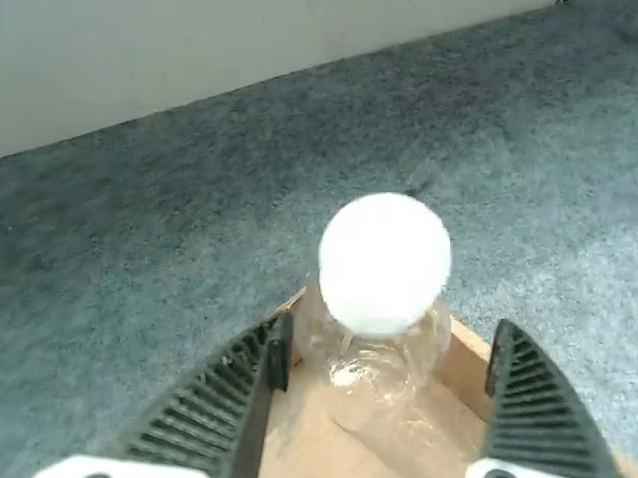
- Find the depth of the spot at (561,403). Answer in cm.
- 8.9 cm from the camera.
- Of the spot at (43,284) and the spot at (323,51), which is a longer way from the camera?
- Looks like the spot at (323,51).
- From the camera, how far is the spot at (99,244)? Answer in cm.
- Approximately 24.9 cm.
